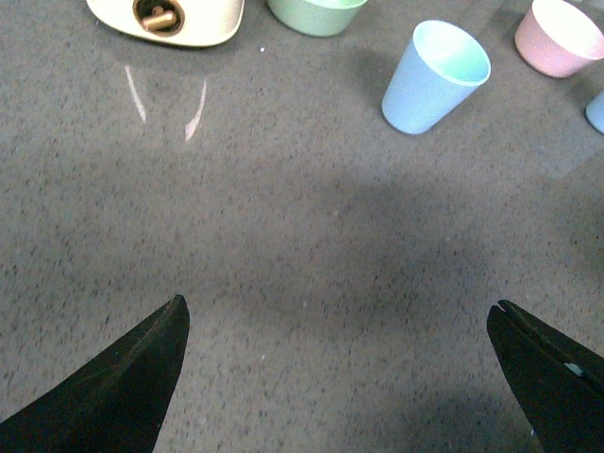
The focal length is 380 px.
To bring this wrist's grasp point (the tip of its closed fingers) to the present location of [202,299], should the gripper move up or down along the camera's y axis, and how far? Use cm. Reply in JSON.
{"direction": "down", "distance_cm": 2.4}

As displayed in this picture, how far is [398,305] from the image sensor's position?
291mm

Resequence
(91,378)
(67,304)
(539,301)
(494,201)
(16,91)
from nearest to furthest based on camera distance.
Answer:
(91,378)
(67,304)
(16,91)
(539,301)
(494,201)

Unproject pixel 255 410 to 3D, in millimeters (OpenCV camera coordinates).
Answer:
(-29, 111, 233)

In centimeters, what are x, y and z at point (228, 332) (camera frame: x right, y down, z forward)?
(-4.8, 6.7, 24.9)

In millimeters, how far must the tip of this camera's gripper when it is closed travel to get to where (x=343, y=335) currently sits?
177

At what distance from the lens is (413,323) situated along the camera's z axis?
288mm

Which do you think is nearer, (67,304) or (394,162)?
(67,304)

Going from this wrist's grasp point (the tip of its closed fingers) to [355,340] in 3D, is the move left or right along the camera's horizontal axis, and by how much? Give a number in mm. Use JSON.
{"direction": "right", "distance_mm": 30}

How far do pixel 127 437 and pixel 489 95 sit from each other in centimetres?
50.3

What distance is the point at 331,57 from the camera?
1.317ft

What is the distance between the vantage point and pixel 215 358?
0.24 meters

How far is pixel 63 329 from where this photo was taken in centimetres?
22.5

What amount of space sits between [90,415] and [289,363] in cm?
19.9

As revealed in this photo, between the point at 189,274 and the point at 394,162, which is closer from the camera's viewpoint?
the point at 189,274

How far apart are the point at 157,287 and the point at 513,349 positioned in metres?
0.22

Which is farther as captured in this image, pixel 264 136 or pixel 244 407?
pixel 264 136

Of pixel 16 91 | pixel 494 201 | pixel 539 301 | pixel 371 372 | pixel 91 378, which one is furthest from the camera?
pixel 494 201

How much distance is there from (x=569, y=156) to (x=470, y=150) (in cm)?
14.3

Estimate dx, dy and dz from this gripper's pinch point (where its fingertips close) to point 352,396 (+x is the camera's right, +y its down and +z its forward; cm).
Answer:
(2.5, 8.9, 15.0)

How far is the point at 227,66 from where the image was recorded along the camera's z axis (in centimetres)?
35.3

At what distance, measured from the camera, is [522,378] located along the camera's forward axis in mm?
88

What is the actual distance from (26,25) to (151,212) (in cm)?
20.0

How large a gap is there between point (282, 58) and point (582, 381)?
1.232ft

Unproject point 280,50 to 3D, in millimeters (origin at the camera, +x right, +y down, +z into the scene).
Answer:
(-21, -185, 383)

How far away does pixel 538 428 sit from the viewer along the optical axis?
84 mm

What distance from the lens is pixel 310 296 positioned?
27.6 centimetres
